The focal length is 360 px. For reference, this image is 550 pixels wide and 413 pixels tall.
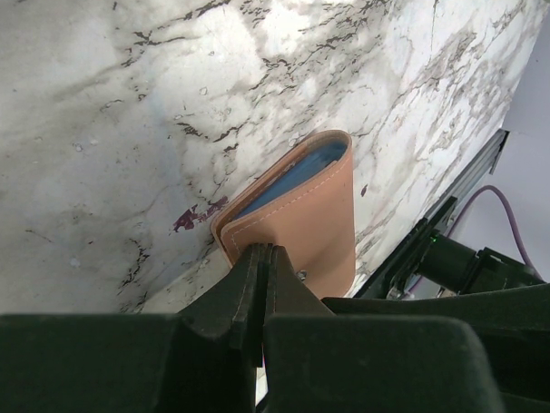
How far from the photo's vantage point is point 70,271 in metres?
0.11

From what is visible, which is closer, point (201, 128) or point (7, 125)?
point (7, 125)

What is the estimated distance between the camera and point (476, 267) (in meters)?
0.43

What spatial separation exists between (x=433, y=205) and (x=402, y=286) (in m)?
0.11

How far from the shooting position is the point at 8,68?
0.07 m

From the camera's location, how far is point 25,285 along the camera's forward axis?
0.10 meters

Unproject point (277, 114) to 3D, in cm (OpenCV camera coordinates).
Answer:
(0.1, -3.7, 14.5)

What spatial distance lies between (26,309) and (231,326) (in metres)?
0.07

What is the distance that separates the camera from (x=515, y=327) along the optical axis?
11.7 centimetres

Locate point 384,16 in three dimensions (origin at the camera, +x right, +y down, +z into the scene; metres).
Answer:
(0.054, -0.093, 0.173)

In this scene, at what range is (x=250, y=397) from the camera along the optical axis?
90 millimetres

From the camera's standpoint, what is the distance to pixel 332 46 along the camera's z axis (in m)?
0.15

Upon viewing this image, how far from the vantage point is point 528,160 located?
0.62 m

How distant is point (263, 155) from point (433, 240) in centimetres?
38.4

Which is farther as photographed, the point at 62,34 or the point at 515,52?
the point at 515,52

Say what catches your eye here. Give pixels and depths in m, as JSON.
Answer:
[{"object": "bench", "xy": [125, 95], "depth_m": 0.095}, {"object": "wallet", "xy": [302, 213], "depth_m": 0.150}]

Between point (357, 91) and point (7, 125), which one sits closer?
point (7, 125)

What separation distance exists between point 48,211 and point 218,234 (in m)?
0.06
